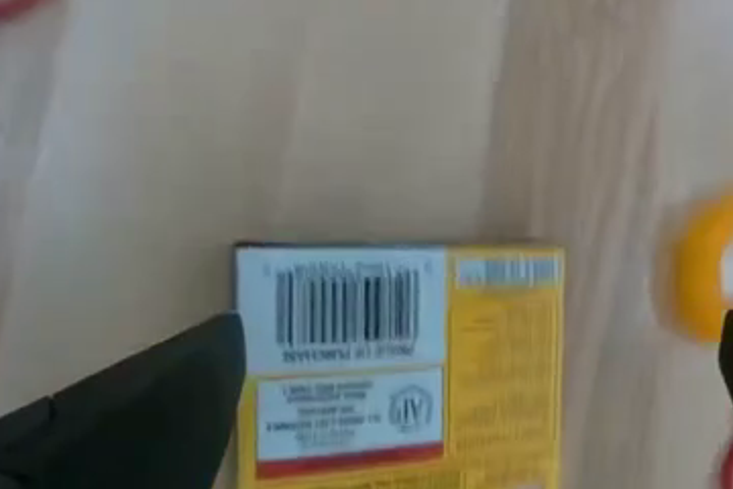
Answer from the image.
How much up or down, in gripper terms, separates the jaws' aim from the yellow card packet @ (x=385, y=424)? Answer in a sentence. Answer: Looking through the wrist camera, the vertical separation between the gripper's forward line and the yellow card packet @ (x=385, y=424) is 0.026 m down.
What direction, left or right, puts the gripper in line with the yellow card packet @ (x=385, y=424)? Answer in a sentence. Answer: In the photo, the yellow card packet @ (x=385, y=424) is found to the left of the gripper.
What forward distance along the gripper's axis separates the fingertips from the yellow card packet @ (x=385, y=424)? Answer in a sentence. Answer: Ignoring sideways offset, the yellow card packet @ (x=385, y=424) is ahead of the fingertips along the approach axis by 0.013 m.
